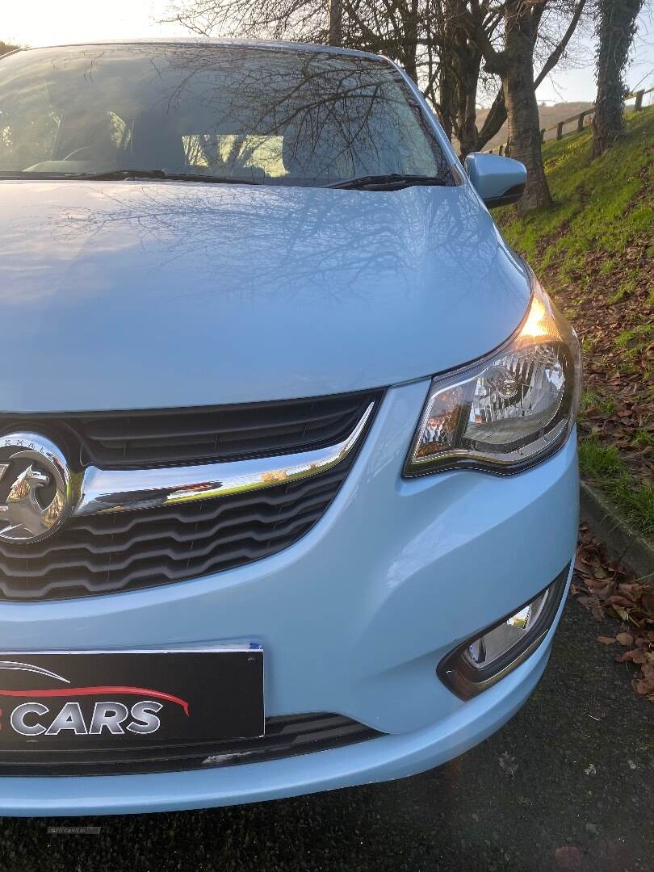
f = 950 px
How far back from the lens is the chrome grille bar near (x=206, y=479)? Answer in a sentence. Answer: It's 3.8 feet away.
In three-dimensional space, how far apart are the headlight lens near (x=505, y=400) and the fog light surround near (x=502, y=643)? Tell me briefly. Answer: 1.1 feet or so.
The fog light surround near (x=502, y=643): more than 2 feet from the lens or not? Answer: yes
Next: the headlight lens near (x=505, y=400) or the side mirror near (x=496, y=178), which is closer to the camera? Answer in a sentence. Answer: The headlight lens is closer.
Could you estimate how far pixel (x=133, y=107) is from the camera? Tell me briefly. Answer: Roughly 6.6 feet.
